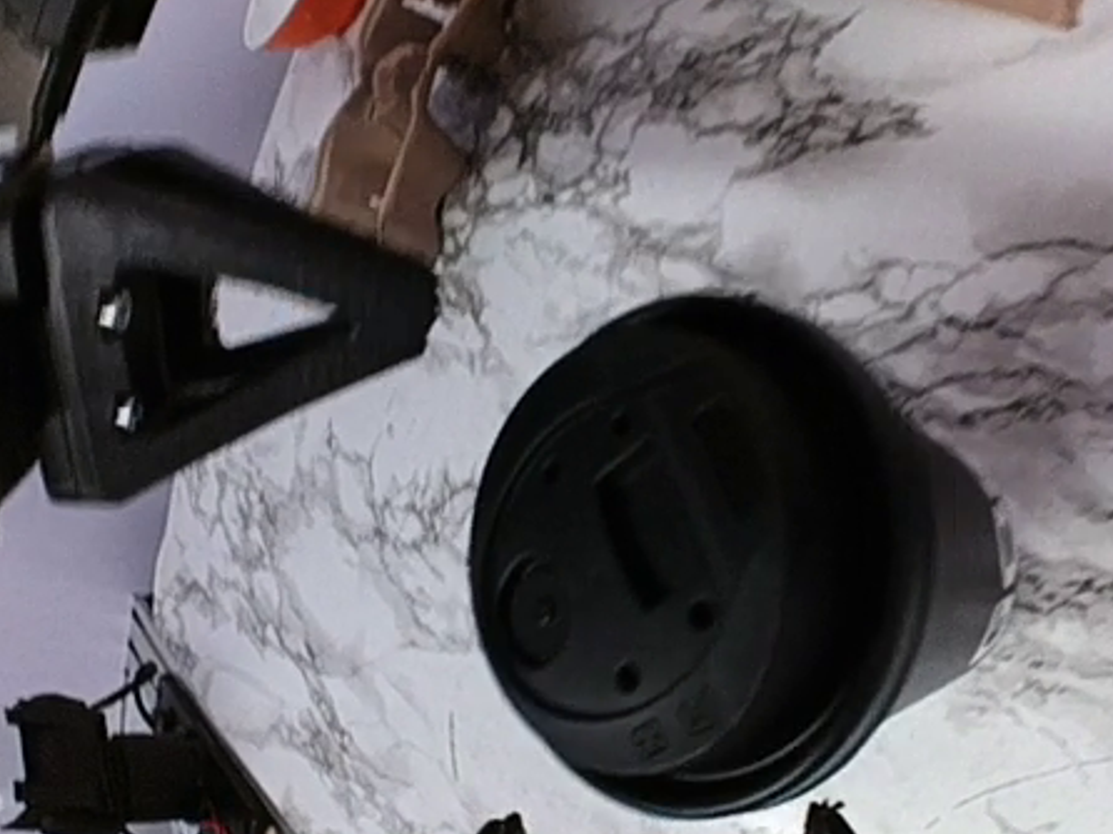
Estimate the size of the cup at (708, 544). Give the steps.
Real size ≈ 8.0 cm
Edge pixels: (564, 357), (863, 745)
Apparent size = √((863 - 564)² + (745 - 357)²) = 490 px
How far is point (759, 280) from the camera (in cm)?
27.5
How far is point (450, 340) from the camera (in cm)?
38.2
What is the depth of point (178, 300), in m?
0.167
